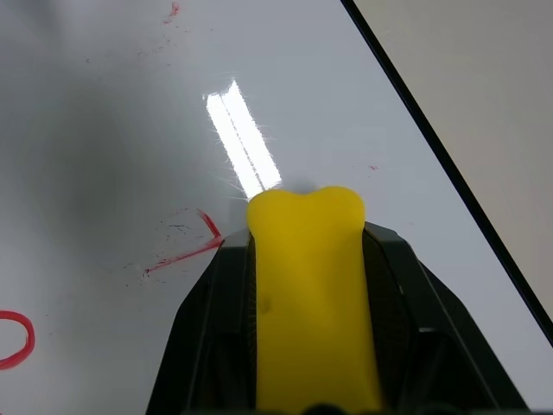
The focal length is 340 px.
How much larger is the depth of the spot at pixel 45,356 than that of the spot at pixel 187,313? -> approx. 0.04 m
Which has the lower depth value, the spot at pixel 211,333 or the spot at pixel 15,360? -> the spot at pixel 211,333
For my depth test, please say which of the spot at pixel 334,358 and the spot at pixel 156,52 is the farther object. -> the spot at pixel 156,52
What's the camera depth reading for the spot at pixel 198,284? -> approx. 0.07 m
How far is the spot at pixel 198,284 to the spot at pixel 334,358? -> approx. 0.03 m
Between the spot at pixel 15,360 and the spot at pixel 211,333, how far is it? -> approx. 0.08 m
